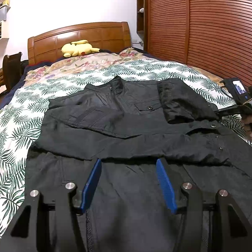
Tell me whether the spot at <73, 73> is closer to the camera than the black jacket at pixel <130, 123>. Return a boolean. false
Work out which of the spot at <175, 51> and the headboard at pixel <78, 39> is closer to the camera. the spot at <175, 51>
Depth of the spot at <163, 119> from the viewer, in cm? 34.5 centimeters
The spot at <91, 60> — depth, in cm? 118.7 centimeters
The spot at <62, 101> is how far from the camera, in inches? 15.8 inches
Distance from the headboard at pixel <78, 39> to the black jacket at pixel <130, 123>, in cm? 163.2 centimeters
